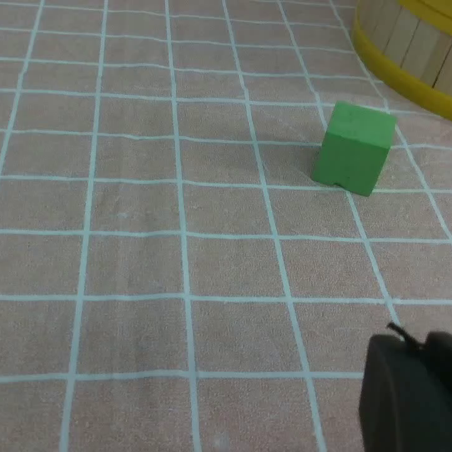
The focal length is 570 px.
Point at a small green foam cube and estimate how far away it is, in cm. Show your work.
Position in the image: (357, 140)
Endpoints: (342, 187), (368, 109)
Size in the image = sqrt((368 - 342)**2 + (187 - 109)**2) = 82 px
Real size ~ 4.7 cm
Depth = focal length * real size / size in the image = 570 * 4.7 / 82 = 32.7 cm
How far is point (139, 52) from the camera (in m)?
0.42
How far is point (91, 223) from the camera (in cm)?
29.4
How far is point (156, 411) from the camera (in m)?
0.22
